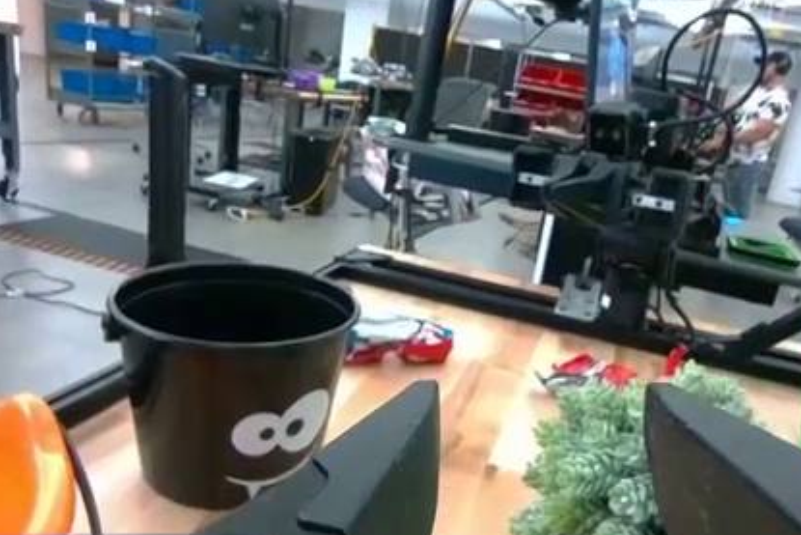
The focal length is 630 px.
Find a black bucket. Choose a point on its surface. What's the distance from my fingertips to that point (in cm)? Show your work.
Where the fingertips would meet: at (546, 409), depth ≈ 11.0 cm
Black bucket: at (232, 396), depth ≈ 33.8 cm
Ahead = object depth - fingertip depth = 33.8 - 11.0 = 22.8 cm
Right of the fingertips ≈ -14.9 cm
Down from the fingertips ≈ 3.3 cm
Total distance = sqrt(ahead^2 + right^2 + down^2) = sqrt(22.8^2 + (-14.9)^2 + 3.3^2) = 27.4 cm
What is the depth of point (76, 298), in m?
2.63
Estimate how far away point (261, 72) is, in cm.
407.8
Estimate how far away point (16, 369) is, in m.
2.04
